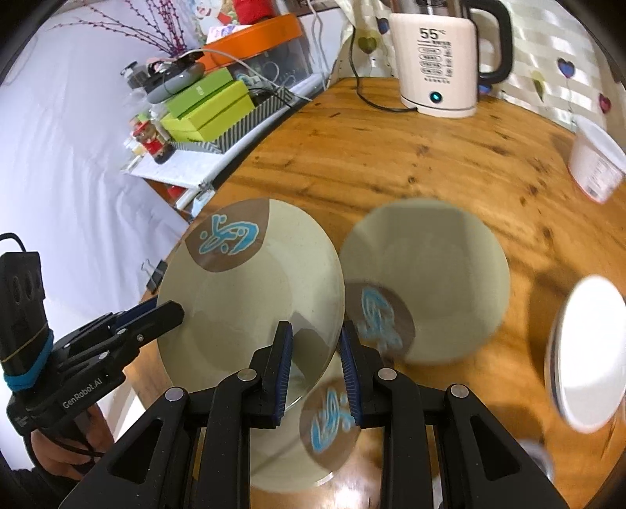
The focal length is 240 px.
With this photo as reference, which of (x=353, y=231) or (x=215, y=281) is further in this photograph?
(x=353, y=231)

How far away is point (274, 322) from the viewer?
0.136 meters

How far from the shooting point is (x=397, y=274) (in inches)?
7.55

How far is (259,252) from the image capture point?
6.19 inches

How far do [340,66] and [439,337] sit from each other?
0.563 metres

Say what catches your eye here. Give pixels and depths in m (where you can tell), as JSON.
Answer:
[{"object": "white dish", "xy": [587, 352]}, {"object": "white kettle", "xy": [434, 58]}, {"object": "beige bowl", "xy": [426, 274], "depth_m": 0.184}, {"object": "white cup", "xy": [594, 165]}, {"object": "plate", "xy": [243, 297], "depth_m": 0.151}]

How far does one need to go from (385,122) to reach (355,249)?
0.808ft

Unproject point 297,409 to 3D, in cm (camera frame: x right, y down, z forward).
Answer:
(-1.2, 11.5, 16.9)

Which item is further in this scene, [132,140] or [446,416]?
[132,140]

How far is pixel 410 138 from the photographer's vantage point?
0.282m

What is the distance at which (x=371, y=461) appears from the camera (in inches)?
5.30

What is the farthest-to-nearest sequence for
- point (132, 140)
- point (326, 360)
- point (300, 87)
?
point (132, 140) → point (300, 87) → point (326, 360)

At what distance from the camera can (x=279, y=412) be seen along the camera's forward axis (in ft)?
0.222

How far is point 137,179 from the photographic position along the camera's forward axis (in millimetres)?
791

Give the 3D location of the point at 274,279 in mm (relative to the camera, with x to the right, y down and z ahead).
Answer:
(-23, 8, 146)

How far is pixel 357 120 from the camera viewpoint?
33.5 centimetres

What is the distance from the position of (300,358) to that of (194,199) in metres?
0.805

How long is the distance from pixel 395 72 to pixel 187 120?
46.4 cm
